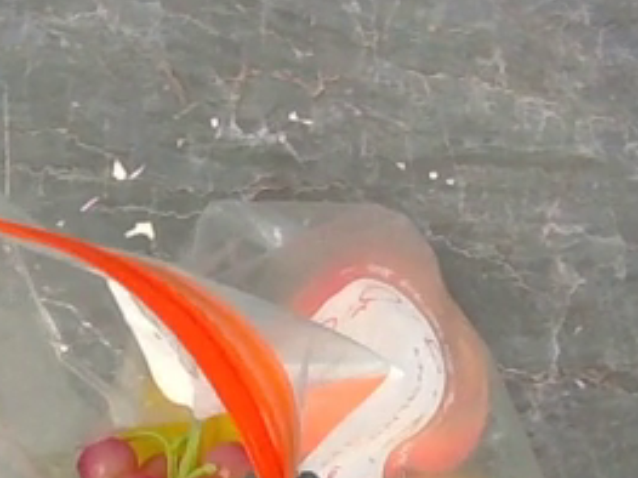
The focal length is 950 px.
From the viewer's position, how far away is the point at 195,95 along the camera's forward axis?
38.5 cm

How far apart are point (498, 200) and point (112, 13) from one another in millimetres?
171

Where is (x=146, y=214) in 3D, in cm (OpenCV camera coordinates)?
(-6.7, -0.9, 37.1)

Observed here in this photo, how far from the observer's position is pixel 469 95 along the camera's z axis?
0.401 metres

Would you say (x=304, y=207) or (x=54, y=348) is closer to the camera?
(x=54, y=348)

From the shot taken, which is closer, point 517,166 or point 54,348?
point 54,348

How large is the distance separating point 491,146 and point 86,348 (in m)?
0.181

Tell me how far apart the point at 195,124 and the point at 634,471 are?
0.731 ft

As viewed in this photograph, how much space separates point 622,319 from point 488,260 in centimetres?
6.0

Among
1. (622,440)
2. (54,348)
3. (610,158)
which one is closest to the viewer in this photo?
(54,348)

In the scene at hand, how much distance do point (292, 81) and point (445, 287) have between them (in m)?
0.103

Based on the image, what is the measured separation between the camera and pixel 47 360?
347mm

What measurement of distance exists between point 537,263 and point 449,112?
0.232 feet

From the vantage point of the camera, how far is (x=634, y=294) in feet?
1.281

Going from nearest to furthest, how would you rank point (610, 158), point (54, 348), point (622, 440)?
1. point (54, 348)
2. point (622, 440)
3. point (610, 158)

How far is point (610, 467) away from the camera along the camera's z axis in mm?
372

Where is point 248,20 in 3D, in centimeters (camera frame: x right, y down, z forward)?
(-2.8, -8.6, 39.5)

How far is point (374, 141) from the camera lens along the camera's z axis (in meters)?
0.391

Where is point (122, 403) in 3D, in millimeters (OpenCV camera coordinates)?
(-72, 60, 339)

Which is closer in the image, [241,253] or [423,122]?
[241,253]

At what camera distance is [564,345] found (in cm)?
38.1

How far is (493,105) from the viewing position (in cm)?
40.1

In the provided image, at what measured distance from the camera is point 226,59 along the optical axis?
39.0 cm
